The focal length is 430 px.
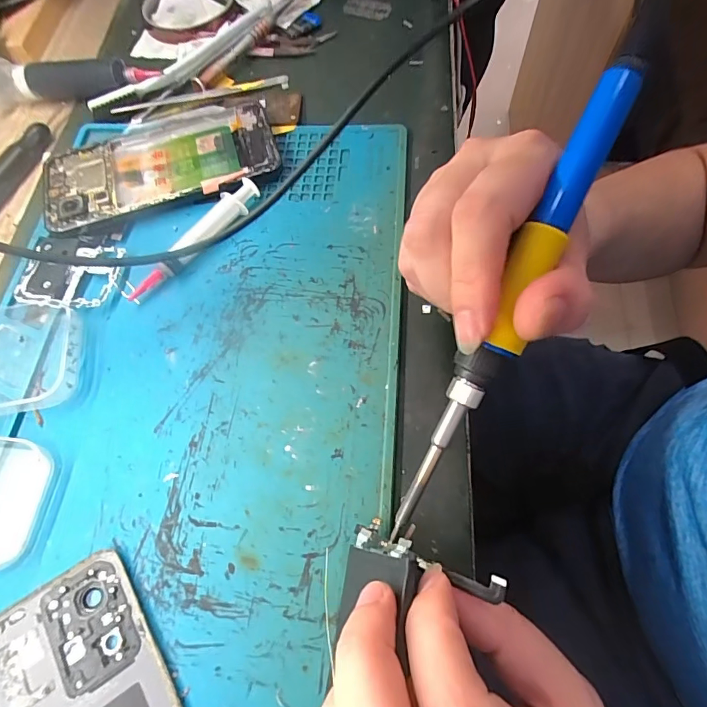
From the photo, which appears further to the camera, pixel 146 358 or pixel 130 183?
pixel 130 183

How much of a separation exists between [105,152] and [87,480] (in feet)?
0.744

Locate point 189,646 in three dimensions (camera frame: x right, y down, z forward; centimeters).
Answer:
(-7.3, 13.1, 19.3)

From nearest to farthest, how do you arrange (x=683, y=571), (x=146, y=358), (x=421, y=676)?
(x=421, y=676), (x=146, y=358), (x=683, y=571)

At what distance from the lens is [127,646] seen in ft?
0.631

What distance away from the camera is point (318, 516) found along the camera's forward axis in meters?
0.211

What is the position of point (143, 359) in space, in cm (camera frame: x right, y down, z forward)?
(-12.2, 0.4, 25.3)

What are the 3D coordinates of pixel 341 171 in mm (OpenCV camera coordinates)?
(-8, -125, 299)

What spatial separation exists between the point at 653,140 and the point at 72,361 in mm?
1242

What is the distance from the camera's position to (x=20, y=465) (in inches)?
9.00

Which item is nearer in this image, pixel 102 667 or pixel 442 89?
pixel 102 667

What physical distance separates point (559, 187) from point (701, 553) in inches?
11.05

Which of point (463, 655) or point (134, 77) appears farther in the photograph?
point (134, 77)

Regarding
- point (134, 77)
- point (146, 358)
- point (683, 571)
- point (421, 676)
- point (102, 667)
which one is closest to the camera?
point (421, 676)

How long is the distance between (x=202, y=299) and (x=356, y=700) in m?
0.217

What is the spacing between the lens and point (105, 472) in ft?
0.747

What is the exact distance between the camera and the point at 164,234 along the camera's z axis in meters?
0.290

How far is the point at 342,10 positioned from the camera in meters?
0.375

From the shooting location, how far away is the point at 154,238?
290 millimetres

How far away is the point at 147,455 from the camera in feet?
0.754

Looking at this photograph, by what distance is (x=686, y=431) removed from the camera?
0.327 meters

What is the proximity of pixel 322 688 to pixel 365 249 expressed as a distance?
22.5 cm

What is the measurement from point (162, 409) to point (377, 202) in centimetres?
18.3
